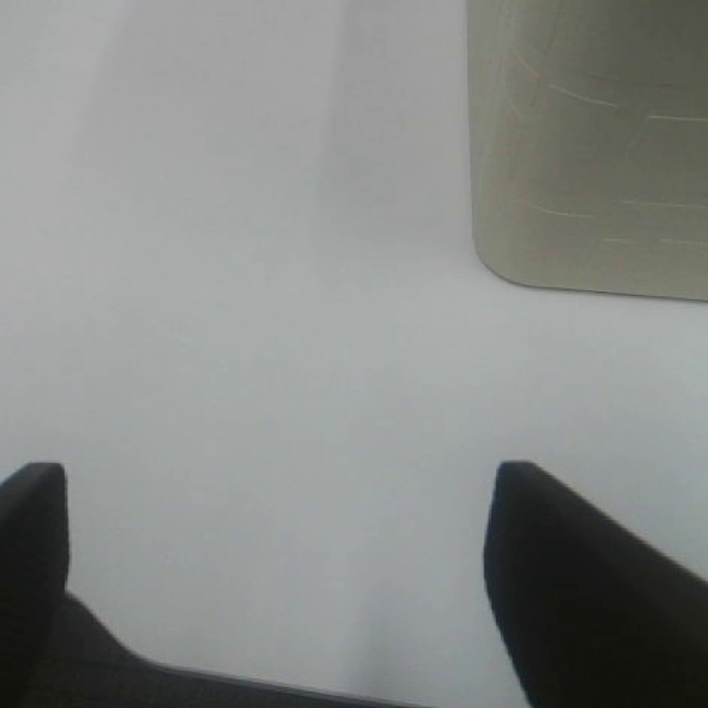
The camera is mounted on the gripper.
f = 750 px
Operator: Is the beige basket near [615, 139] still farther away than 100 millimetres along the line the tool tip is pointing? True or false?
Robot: true
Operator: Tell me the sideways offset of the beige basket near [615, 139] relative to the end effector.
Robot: right: 5.5 inches
